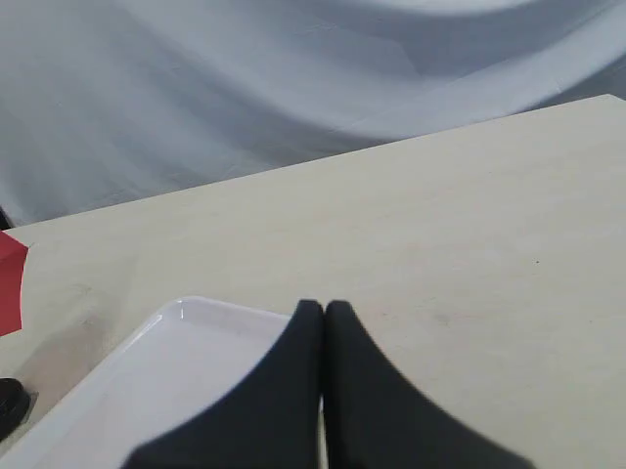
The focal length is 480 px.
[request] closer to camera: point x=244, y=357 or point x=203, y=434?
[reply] Point x=203, y=434
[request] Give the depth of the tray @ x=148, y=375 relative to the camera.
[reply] 15.2 inches
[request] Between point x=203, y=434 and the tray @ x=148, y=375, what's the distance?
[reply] 14.2 inches
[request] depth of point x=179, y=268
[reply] 20.5 inches
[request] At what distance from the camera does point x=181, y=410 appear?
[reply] 13.8 inches
